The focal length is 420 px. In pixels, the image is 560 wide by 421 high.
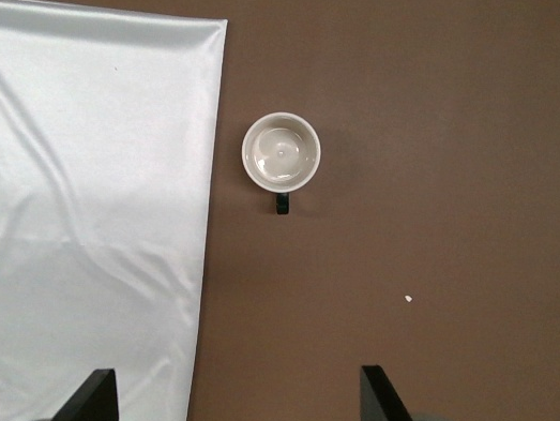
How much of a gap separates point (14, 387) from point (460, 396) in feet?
2.28

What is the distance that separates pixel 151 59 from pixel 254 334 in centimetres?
42.2

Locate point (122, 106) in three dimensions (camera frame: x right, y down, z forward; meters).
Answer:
(-0.222, -0.146, 0.578)

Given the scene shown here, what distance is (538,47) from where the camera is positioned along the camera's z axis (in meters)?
0.57

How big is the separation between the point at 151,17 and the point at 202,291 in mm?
391

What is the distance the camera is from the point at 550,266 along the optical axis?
602 mm

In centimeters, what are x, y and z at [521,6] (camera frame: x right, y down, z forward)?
(32.0, -27.0, 56.3)

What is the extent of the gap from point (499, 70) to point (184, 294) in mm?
541

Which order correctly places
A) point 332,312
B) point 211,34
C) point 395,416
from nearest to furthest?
point 395,416 < point 211,34 < point 332,312

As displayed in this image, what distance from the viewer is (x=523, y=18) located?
56.5cm

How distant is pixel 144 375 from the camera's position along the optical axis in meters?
0.62

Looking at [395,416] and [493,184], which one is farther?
[493,184]

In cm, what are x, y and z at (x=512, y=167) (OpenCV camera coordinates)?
(32.3, -5.9, 58.6)

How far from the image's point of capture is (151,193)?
23.30 inches

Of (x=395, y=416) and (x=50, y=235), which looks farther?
(x=50, y=235)

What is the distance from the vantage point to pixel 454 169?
58.7 cm

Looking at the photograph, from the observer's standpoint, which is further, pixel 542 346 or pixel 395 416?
pixel 542 346

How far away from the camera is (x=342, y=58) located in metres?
0.57

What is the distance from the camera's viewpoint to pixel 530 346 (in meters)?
0.61

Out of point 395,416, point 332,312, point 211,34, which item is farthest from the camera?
point 332,312

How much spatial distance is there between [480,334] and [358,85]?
40.5 cm

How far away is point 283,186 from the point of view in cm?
54.2

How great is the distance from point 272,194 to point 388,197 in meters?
0.16
